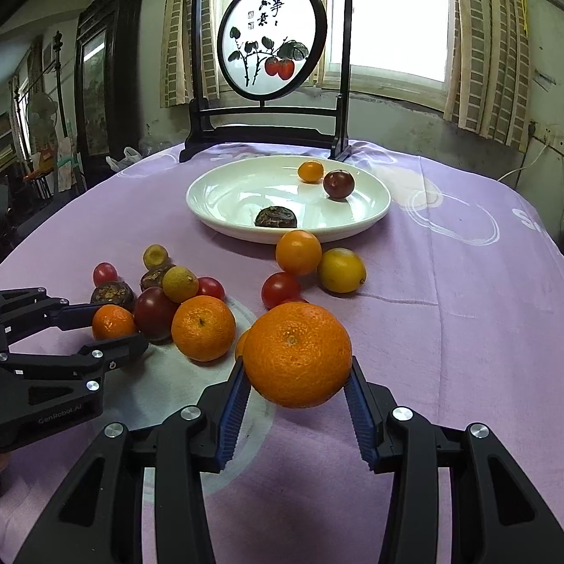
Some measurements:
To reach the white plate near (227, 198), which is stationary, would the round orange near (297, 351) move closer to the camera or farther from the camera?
farther
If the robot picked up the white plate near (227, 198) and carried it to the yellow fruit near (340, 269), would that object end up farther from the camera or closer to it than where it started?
closer
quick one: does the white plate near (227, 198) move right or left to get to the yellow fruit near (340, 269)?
right
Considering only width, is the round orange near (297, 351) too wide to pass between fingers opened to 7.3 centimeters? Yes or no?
no
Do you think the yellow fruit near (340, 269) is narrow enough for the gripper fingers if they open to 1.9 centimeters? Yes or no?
no
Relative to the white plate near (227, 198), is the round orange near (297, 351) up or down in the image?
down
